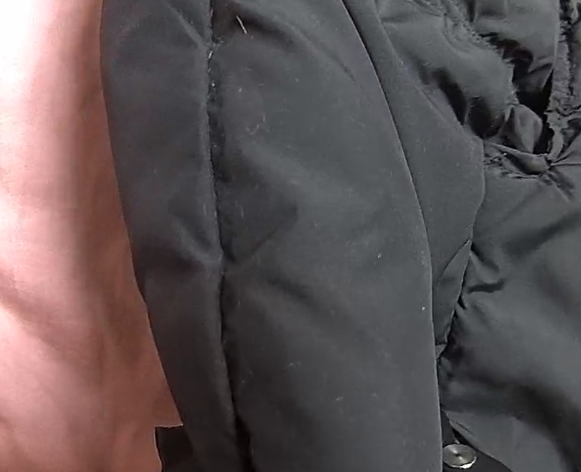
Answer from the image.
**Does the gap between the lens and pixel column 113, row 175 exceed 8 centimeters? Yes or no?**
Yes

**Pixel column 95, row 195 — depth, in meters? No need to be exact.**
0.11 meters

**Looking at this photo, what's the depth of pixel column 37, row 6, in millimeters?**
101 millimeters

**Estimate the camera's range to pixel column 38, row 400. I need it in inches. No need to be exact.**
4 inches

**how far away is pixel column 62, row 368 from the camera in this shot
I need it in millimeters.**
108 millimeters

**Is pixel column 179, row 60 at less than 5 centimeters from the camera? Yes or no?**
No

